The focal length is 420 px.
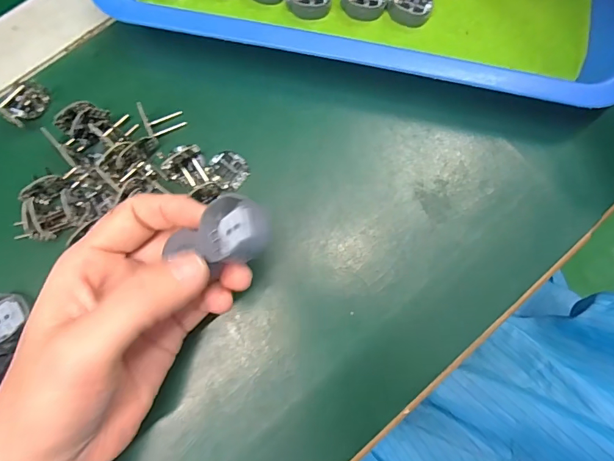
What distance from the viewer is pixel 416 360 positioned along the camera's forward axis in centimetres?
23.6

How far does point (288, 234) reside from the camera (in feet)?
0.798

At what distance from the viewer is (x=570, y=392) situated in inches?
9.08

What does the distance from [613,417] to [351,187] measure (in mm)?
176

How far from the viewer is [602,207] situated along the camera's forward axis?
254mm

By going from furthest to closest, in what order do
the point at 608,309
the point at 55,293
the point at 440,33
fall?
1. the point at 440,33
2. the point at 608,309
3. the point at 55,293

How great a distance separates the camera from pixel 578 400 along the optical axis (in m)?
0.226

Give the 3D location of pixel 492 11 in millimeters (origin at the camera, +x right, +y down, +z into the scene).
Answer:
(123, -145, 270)

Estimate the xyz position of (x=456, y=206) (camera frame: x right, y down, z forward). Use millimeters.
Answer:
(89, -15, 249)

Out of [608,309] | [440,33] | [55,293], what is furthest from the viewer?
[440,33]

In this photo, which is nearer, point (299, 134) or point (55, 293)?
point (55, 293)

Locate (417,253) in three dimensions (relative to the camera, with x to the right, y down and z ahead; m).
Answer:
(0.064, 0.013, 0.245)

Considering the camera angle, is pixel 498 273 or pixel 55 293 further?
pixel 498 273

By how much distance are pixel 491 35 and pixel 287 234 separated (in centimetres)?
18.6

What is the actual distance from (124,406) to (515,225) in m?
0.225

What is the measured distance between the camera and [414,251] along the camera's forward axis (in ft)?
0.805

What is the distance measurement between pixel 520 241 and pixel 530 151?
0.186 ft

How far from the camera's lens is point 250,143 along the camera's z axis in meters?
0.254

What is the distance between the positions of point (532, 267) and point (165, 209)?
0.204m

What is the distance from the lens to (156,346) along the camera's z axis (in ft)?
0.643

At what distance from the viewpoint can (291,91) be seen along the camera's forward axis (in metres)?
0.257

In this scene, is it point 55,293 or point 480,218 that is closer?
point 55,293

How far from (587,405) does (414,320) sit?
0.096m
